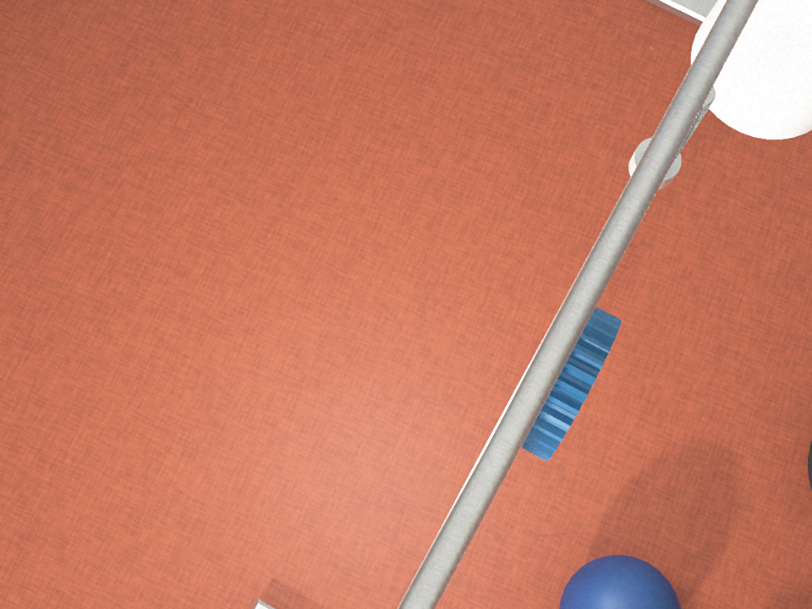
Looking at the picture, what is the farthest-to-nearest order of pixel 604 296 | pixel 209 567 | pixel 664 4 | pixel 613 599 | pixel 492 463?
pixel 664 4 → pixel 604 296 → pixel 209 567 → pixel 613 599 → pixel 492 463

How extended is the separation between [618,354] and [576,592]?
17.2 cm

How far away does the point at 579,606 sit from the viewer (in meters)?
0.63

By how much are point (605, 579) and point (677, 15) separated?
16.55 inches

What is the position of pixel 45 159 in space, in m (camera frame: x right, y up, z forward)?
(-0.257, 0.103, 0.764)

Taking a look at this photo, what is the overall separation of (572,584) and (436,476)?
0.12 m

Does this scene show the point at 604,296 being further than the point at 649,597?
Yes

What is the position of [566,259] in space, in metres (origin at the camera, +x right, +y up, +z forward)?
(0.112, 0.032, 0.749)

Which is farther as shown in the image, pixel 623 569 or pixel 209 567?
pixel 209 567

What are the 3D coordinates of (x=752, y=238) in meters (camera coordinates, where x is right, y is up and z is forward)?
(0.244, 0.047, 0.755)

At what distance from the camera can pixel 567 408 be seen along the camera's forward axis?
307 mm

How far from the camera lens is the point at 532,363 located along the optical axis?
0.29 metres

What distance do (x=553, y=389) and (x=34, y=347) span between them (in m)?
0.51

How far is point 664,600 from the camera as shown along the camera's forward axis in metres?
0.63

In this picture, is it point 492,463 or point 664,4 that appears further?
point 664,4

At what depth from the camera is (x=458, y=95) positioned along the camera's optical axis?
30.75 inches

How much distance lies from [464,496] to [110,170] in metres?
0.55

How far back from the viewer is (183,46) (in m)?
0.79

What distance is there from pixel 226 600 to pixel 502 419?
45.0 centimetres

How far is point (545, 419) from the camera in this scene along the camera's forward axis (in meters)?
0.31

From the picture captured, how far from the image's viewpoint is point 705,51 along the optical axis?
0.32m

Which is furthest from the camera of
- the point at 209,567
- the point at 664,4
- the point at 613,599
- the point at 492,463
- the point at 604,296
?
the point at 664,4

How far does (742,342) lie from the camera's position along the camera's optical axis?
0.73 meters
